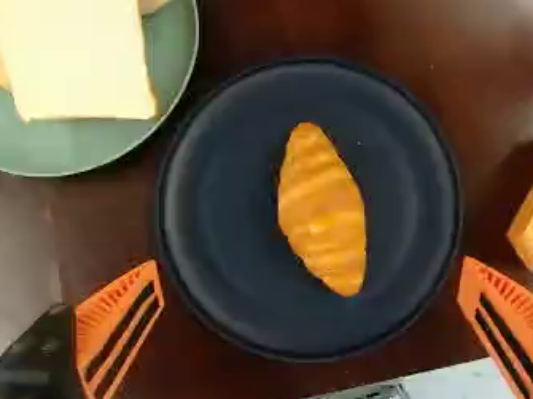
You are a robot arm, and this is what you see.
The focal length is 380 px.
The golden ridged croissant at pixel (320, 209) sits 28.9 cm from the camera.
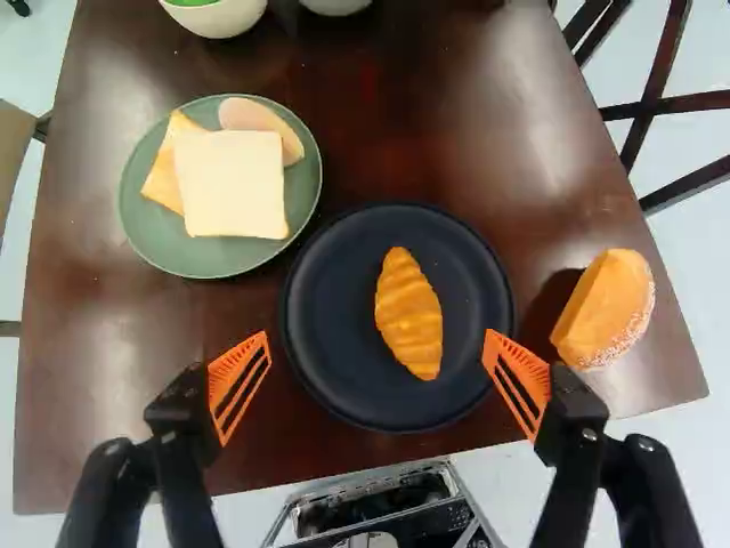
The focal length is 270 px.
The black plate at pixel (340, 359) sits 29.9 cm from the camera.
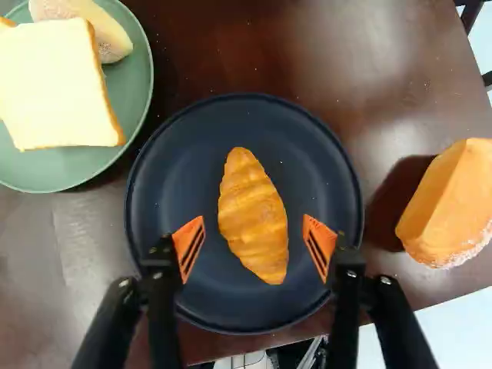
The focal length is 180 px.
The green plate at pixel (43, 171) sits 21.1 cm from the camera.
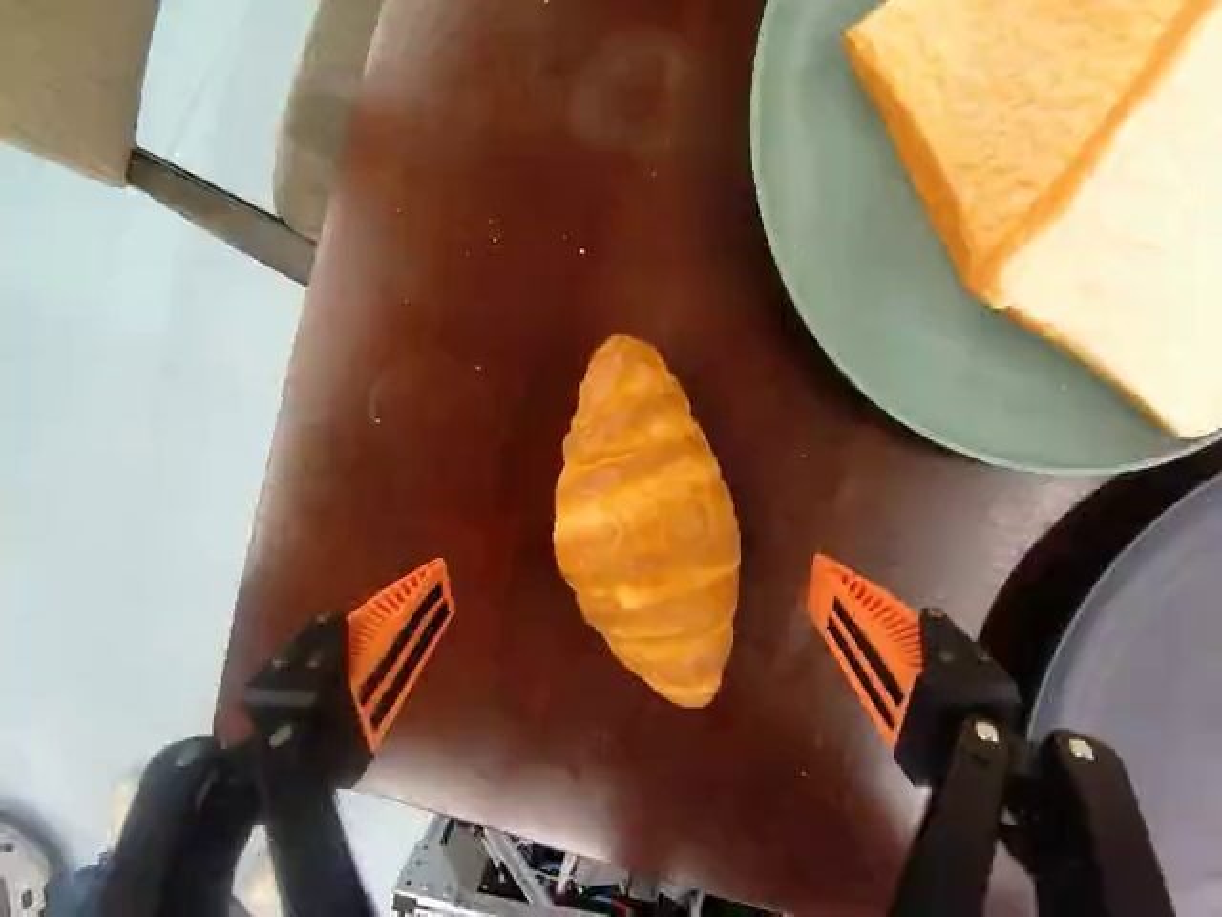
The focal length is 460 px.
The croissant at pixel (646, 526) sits 14.9 cm from the camera.
